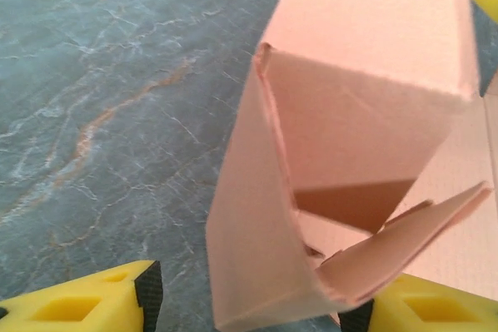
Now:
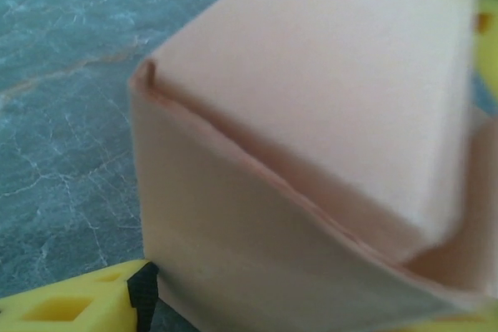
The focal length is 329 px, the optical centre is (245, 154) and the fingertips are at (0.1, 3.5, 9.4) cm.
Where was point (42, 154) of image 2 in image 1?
[128, 170]
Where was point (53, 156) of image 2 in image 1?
[137, 170]
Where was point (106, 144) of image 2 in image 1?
[176, 155]
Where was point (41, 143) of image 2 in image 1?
[126, 161]
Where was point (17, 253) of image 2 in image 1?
[126, 249]
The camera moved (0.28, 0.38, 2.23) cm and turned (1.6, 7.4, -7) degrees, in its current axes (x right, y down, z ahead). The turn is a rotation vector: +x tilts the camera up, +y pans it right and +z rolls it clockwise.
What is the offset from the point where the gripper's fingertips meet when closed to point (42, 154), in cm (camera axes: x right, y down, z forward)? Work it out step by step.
Match in image 1: (128, 170)
Lens distortion: small
With the camera's turn undone = (128, 170) rotated by (-1.6, -7.4, 7) degrees = (76, 162)
Shift in x = 76 - 42 = 34 px
Pixels from centre = 76 - 245 = -169 px
Depth = (focal length * move right - pixels from centre * move ahead) / shift = (329 * 0.28 - (-169) * 2.23) / 34 = (92.12 - (-376.87)) / 34 = 468.99 / 34 = 13.8 cm
Right of the camera ~ -8.7 cm
Down from the camera ~ 0.0 cm
Offset = (right, down, depth) - fingertips = (-8.7, 0.0, 13.8) - (0.1, 3.5, 9.4) = (-8.8, -3.5, 4.4) cm
Would closing now pinch that exact spot? no
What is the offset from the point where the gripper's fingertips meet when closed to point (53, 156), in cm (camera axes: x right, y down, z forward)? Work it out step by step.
Match in image 1: (137, 170)
Lens distortion: small
With the camera's turn undone = (137, 170) rotated by (-1.6, -7.4, 7) degrees = (86, 164)
Shift in x = 86 - 53 = 33 px
Pixels from centre = 86 - 245 = -159 px
Depth = (focal length * move right - pixels from centre * move ahead) / shift = (329 * 0.28 - (-159) * 2.23) / 33 = (92.12 - (-354.57)) / 33 = 446.69 / 33 = 13.5 cm
Right of the camera = (x - centre x) * depth / focal length = (53 - 245) * 13.5 / 329 = -7.9 cm
Down from the camera = (y - centre y) * depth / focal length = (156 - 154) * 13.5 / 329 = 0.1 cm
Offset = (right, down, depth) - fingertips = (-7.9, 0.1, 13.5) - (0.1, 3.5, 9.4) = (-8.0, -3.4, 4.1) cm
Would closing now pinch that exact spot? no
